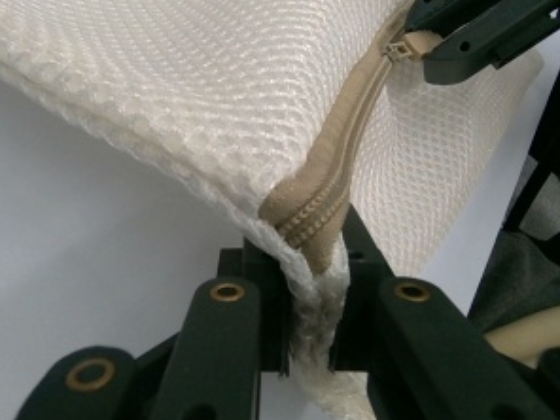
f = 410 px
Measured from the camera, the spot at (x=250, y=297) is 7 cm away.
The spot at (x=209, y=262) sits 12 cm from the camera.
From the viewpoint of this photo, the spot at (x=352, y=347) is 8 cm away.
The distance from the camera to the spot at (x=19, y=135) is 12 cm.
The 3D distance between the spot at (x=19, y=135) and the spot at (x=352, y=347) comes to 11 cm.
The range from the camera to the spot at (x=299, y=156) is 8 cm.
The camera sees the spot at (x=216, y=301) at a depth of 7 cm.
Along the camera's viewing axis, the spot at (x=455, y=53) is 13 cm out.
